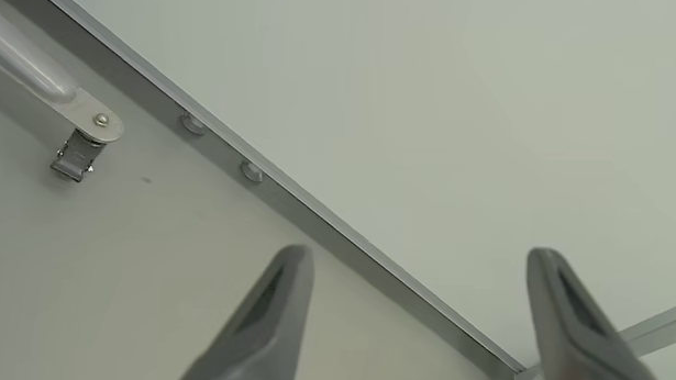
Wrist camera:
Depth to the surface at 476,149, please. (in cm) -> 64 cm
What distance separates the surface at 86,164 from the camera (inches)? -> 23 in
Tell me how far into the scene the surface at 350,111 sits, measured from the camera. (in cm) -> 65 cm
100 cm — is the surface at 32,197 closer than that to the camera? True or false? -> true
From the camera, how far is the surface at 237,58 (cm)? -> 64 cm
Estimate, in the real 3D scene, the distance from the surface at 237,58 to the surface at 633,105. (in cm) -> 45 cm
